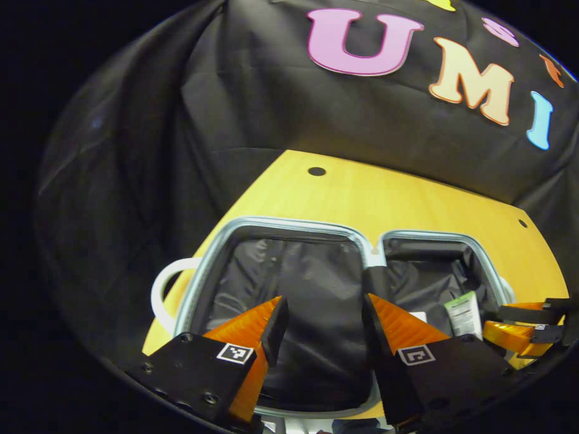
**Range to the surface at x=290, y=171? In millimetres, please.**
573

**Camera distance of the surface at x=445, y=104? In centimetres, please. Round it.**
37

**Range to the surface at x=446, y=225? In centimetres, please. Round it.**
40

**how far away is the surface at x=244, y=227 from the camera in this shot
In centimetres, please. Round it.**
31

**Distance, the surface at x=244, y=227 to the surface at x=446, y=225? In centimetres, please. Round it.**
47

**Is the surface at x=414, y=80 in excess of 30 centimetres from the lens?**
Yes

